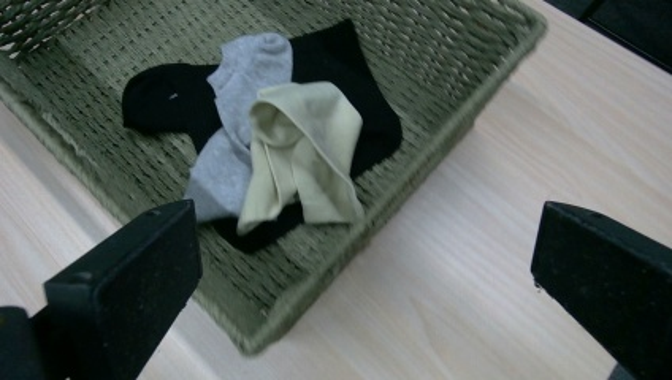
pixel of the cream sock = column 306, row 149
Euclidean the spot at pixel column 490, row 49–the black sock @ column 341, row 64 = 137 mm
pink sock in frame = No
grey sock visible = Yes
camera range to the spot at pixel column 222, row 181 = 278 mm
